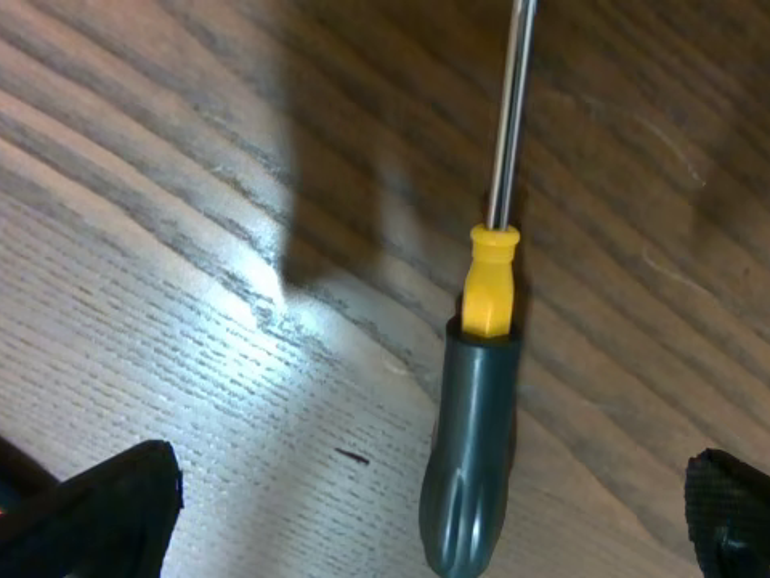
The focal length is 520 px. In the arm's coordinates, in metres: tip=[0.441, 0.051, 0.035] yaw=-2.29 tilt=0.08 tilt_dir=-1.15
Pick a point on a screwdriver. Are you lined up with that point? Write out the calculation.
Screwdriver: at (475, 427)
Going straight down, the gripper lands at: (426, 356)
Offset right in the picture ≈ 0.011 m
Offset up in the picture ≈ -0.011 m
Picture right, in the arm's axes = (cos(yaw), sin(yaw)) = (cos(-2.29), sin(-2.29)) = (-0.659, -0.752)
Picture up, in the arm's axes = (-sin(yaw), cos(yaw)) = (0.752, -0.659)
Move = offset right * picture right + offset up * picture up = 0.011 * (-0.659, -0.752) + (-0.011) * (0.752, -0.659) = (-0.016, -0.001) m
Target = tip + move = (0.441, 0.051) + (-0.016, -0.001) = (0.425, 0.050) m
Distance to move = sqrt((-0.016)^2 + (-0.001)^2) = 0.016 m
Lined up (within 0.02 m)? 0.016 < 0.02, so yes
